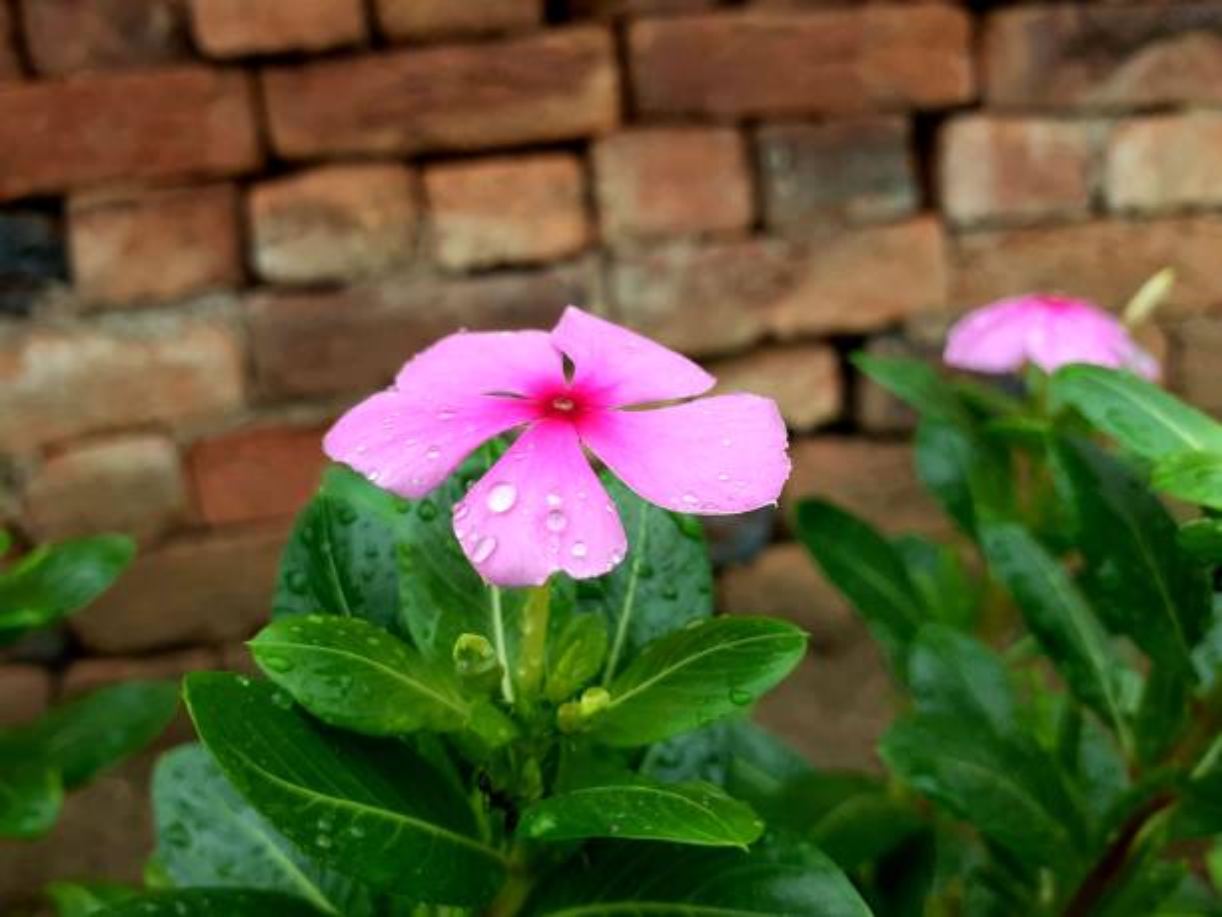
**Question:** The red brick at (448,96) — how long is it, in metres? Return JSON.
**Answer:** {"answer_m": 0.22}

